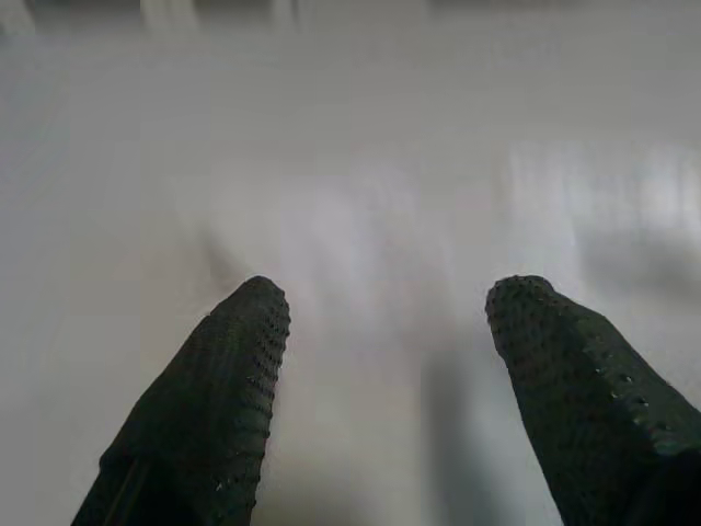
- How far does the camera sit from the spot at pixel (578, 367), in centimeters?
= 6.7
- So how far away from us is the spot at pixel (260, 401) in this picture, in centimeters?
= 7.6
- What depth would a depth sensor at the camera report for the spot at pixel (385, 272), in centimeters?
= 15.0
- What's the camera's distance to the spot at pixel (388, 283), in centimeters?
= 14.7
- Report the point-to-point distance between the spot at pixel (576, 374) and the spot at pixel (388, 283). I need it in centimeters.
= 8.4
